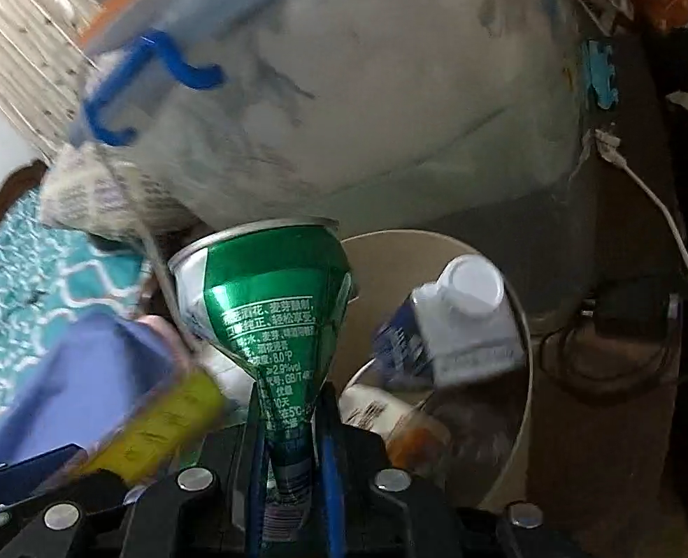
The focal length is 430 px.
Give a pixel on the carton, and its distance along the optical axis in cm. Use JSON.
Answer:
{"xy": [460, 323], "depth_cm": 17.4}

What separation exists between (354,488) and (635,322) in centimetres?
35.3

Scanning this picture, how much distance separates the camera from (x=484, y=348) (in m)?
0.177

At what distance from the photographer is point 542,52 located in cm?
21.1

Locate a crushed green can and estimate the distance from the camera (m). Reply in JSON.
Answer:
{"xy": [285, 323], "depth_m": 0.101}

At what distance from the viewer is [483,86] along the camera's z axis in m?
0.212

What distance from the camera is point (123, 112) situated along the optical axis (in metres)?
0.286

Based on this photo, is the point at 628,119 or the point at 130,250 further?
the point at 130,250

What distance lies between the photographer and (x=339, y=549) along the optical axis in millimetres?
65

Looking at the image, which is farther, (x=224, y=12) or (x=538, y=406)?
(x=538, y=406)

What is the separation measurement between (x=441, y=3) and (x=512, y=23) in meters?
0.040

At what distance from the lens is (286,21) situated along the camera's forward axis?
0.197 meters

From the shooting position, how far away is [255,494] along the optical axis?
7.7cm

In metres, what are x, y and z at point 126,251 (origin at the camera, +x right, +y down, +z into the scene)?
(-0.348, -0.047, 0.634)

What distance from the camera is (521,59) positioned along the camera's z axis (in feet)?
0.651

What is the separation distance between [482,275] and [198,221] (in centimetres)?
46.6

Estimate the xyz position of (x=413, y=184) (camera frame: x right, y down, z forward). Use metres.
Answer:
(0.047, -0.062, 0.279)

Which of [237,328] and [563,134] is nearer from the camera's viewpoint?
[237,328]

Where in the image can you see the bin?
[519, 407]

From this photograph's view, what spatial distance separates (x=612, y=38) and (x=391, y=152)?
0.673 meters
